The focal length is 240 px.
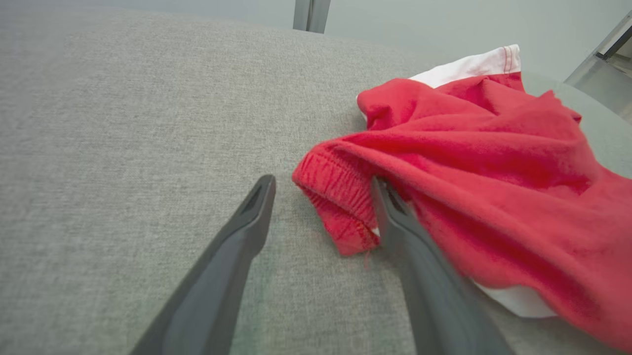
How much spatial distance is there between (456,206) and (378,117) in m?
0.079

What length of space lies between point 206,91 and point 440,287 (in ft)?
0.583

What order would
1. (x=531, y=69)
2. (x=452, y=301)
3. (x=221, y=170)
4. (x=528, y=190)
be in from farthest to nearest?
(x=531, y=69) → (x=221, y=170) → (x=528, y=190) → (x=452, y=301)

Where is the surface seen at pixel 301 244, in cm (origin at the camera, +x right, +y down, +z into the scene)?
(-0.7, 3.7, 11.6)

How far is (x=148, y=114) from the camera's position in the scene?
146 mm

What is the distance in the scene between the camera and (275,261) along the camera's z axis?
10.9cm

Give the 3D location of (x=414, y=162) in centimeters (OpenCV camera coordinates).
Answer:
(4.5, -0.3, 11.1)

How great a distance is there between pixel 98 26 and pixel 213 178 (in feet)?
0.702

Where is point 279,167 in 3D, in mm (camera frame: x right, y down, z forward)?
(-22, -1, 141)

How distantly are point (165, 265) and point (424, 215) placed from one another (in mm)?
110

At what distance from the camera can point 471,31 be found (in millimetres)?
637

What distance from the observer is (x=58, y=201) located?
105 millimetres

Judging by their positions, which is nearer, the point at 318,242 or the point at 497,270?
the point at 497,270

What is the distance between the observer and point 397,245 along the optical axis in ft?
0.256

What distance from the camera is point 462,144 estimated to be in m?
0.110

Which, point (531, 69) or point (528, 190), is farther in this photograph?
point (531, 69)

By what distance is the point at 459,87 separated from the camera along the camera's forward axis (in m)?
0.223

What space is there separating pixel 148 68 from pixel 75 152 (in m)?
0.086

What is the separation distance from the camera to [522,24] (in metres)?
0.643

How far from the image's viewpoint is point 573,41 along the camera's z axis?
71.0 centimetres

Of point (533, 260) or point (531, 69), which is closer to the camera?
point (533, 260)

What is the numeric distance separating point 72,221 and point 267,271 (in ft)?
0.295

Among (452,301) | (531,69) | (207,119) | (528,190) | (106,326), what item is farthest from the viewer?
(531,69)
